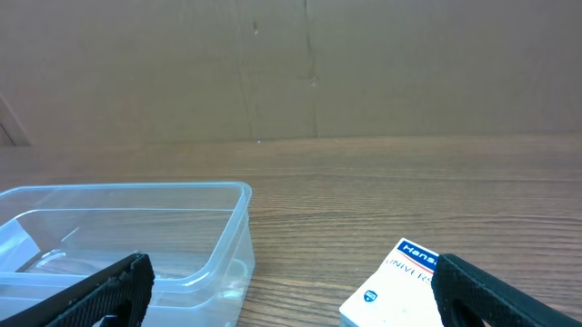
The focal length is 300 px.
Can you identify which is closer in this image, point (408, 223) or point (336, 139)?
point (408, 223)

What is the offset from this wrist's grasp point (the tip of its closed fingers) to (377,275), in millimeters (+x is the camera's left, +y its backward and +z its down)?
(-78, -161, 64)

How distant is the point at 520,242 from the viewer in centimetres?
31.9

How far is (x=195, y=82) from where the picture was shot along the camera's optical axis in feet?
2.103

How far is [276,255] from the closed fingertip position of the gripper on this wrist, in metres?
0.263

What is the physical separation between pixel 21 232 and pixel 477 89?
28.69 inches

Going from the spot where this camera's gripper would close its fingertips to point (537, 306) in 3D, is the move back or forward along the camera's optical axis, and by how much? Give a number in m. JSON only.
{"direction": "back", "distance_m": 0.034}

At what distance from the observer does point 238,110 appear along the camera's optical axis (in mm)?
652

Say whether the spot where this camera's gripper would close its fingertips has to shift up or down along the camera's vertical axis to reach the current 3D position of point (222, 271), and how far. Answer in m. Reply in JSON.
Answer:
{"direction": "down", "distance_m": 0.052}

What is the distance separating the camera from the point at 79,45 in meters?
0.655

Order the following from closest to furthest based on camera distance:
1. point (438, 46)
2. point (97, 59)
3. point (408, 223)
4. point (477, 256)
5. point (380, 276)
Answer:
point (380, 276)
point (477, 256)
point (408, 223)
point (438, 46)
point (97, 59)

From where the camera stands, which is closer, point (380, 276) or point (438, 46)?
point (380, 276)

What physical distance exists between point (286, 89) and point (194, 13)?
23.3 centimetres

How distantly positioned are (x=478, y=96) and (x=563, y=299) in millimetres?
387

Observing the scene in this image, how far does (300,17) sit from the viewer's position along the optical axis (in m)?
0.540

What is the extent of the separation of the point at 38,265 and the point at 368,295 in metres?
0.402

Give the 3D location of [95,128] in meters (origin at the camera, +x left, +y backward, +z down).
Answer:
(0.501, -0.758, -0.088)

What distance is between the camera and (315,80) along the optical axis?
0.588 meters

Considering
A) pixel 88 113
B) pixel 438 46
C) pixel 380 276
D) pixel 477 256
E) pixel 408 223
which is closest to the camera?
pixel 380 276

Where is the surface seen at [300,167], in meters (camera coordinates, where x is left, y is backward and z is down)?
(-0.022, -0.532, 0.009)

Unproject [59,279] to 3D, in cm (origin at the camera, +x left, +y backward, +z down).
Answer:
(17.4, -22.2, 8.9)

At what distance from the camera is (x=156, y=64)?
2.098ft

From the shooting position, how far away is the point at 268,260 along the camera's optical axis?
0.342 meters

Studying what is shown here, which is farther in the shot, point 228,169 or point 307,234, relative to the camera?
point 228,169

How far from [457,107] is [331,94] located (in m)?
0.240

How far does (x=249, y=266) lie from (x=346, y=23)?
0.445m

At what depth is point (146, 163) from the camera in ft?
2.061
